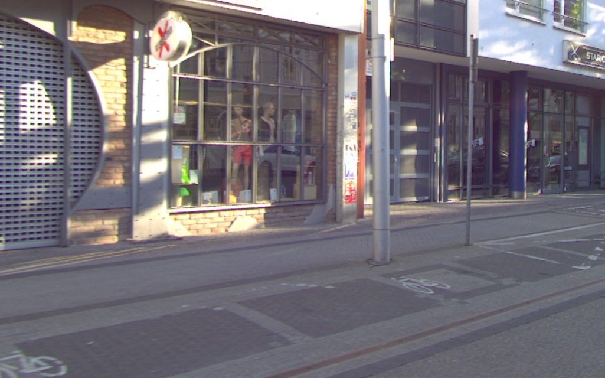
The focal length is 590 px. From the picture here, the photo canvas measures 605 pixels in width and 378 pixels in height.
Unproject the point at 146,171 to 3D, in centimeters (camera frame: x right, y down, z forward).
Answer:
(-243, -26, 919)

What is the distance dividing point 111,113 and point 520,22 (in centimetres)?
1085

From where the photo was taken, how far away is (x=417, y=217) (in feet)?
39.6

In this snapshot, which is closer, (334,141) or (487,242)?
(487,242)

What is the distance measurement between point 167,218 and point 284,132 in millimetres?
3521

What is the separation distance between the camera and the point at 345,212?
1130 cm

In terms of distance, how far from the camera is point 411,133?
14.8 m

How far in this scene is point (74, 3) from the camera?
8396 mm

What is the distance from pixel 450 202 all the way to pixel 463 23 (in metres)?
4.24

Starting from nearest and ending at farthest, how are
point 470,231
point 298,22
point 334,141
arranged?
point 470,231
point 298,22
point 334,141

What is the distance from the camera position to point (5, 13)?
8019 millimetres

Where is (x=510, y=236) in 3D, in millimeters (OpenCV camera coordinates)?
(3535, 778, 9940)

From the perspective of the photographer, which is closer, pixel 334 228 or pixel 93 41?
pixel 93 41

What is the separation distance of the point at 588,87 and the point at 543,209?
8464mm

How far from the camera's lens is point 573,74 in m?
18.1

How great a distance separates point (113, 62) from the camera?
8.81 metres

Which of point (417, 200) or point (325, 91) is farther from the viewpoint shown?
point (417, 200)

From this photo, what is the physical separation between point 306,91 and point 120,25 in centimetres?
415

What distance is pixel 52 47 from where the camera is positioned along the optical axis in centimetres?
838

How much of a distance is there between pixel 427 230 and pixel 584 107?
1541cm

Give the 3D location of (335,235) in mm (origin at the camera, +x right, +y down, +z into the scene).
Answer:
(547, 741, 9734)

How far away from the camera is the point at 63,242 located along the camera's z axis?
28.1 ft

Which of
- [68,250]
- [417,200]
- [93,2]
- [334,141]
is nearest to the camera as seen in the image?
[68,250]
